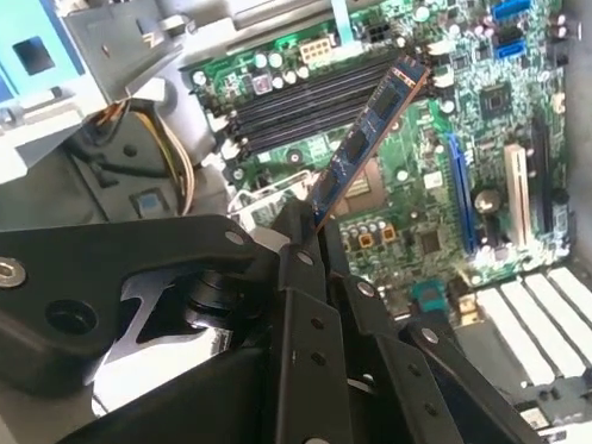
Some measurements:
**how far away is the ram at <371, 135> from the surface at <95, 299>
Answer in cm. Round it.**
9 centimeters

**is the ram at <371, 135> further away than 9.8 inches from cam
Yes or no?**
no

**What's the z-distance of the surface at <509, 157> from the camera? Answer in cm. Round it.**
34 centimeters

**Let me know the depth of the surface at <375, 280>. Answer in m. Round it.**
0.40 meters

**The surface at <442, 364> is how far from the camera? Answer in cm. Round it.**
10 centimeters

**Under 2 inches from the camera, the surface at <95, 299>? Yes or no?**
no

